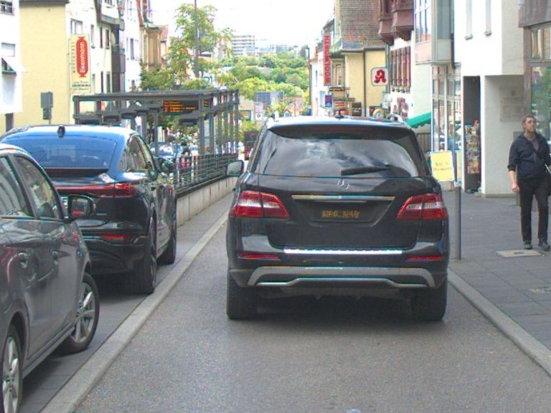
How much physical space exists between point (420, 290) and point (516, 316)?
0.86 meters

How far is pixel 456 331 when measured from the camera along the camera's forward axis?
31.2 feet

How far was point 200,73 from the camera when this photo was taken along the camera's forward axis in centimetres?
4858

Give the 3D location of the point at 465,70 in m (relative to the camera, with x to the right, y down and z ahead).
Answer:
(5.21, -3.54, 31.45)

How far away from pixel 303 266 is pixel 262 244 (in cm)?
36

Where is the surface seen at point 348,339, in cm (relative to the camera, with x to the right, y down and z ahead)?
(57, 99, 909)

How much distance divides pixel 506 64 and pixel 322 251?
17924 mm

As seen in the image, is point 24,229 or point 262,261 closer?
point 24,229

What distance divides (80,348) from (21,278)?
8.50 ft

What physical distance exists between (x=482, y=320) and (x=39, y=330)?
4756mm

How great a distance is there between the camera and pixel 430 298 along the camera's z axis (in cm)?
989

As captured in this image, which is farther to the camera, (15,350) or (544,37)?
(544,37)

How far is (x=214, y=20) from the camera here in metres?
48.0

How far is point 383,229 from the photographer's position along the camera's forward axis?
932 centimetres

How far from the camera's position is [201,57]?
46101 millimetres

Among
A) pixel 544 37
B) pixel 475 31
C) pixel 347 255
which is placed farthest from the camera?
pixel 475 31

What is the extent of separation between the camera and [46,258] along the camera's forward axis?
6.85 meters

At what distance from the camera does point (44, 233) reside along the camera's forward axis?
6.01 metres

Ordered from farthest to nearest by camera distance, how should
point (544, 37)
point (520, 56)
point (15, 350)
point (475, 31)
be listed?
point (475, 31)
point (520, 56)
point (544, 37)
point (15, 350)

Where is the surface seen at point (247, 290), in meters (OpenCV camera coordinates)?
(-0.23, 0.66, 9.70)

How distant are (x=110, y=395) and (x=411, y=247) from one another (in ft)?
10.1

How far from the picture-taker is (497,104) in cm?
2851

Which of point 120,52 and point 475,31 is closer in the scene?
point 475,31
